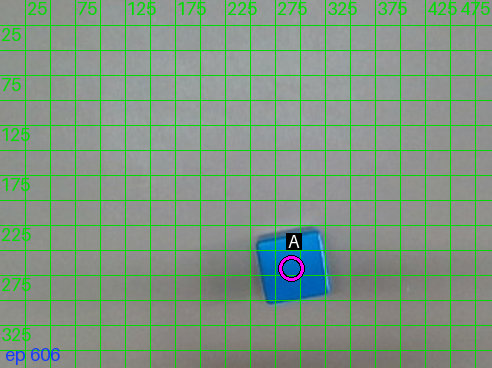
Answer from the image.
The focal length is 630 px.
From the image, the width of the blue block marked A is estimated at 5.3 cm.
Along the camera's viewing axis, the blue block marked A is 47.8 cm out.
